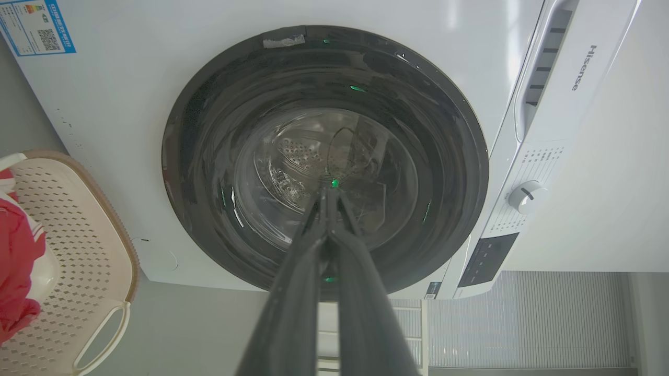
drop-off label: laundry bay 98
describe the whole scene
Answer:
The view is turned sideways, with a white washer and its dark round door filling most of the frame and the control panel on the right. A perforated light-colored basket holding red fabric sits at the left edge. The gripper's dark fingers reach up from the bottom in front of the door.
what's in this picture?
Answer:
A white front-loading washing machine with a dark round door, seen from a gripper camera, with a laundry basket beside it.
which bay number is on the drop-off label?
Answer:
The label says bay 98.
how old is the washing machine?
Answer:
Can't tell from the photo.
how far is it the point at column 81, row 55 to the point at column 135, row 90
[centimetres] Just the number.
Answer:
8.9
I want to know how far the point at column 106, row 175 is from the camera. [centimetres] Just the number.
Answer:
45.8
From where the camera is, is the point at column 216, row 281 the more distant one compared to the point at column 73, row 249?
Answer:
Yes.
Determine whether the point at column 484, row 272 or the basket seen at column 78, row 250 is closer to the camera.
Answer:
basket seen at column 78, row 250
